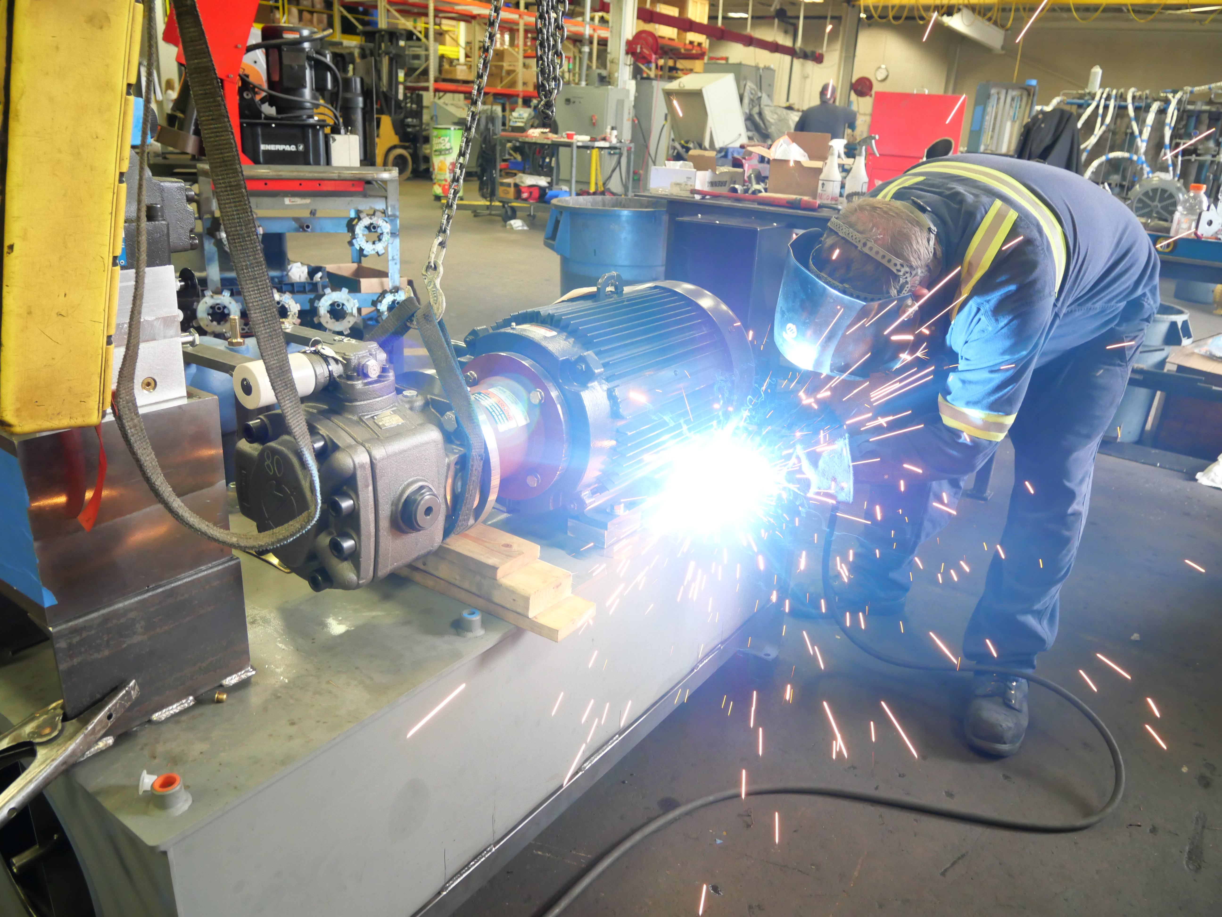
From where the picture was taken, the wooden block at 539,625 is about 6 feet away.
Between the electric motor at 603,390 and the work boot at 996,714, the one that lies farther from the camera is the work boot.
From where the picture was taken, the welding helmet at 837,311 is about 7 feet away.
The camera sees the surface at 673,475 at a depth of 7 feet.
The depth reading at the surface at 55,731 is 5 feet.
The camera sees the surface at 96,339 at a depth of 4 feet.
